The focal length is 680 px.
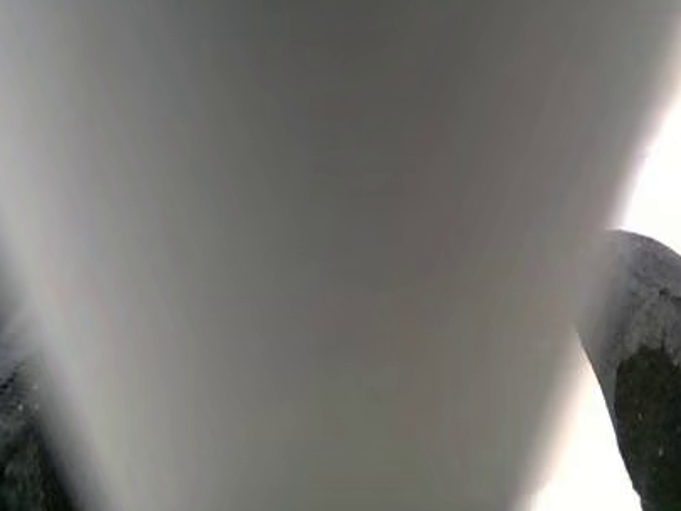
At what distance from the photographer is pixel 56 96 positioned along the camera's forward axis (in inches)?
1.69

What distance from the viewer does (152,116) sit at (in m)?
0.043

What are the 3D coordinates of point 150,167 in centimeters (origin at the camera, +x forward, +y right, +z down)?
(4.5, -1.3, -0.6)

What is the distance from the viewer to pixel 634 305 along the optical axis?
3.03 inches

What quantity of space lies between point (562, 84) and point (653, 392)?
4.4 centimetres

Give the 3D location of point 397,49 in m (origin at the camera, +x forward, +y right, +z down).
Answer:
(0.041, 0.004, -0.012)

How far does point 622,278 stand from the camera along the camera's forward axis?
0.078 metres

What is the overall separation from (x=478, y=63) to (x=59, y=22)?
0.085 ft

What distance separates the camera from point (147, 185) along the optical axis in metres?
0.046

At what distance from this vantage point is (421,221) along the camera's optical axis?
48mm

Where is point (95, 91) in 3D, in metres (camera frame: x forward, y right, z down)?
(0.042, -0.016, -0.010)

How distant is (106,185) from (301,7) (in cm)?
1.9

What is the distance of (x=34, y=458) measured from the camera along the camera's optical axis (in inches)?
2.57

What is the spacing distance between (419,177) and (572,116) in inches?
0.45

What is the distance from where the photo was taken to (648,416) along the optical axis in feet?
0.252

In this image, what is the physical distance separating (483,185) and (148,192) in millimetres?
23

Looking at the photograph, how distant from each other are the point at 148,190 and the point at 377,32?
19 millimetres

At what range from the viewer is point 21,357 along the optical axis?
68 millimetres
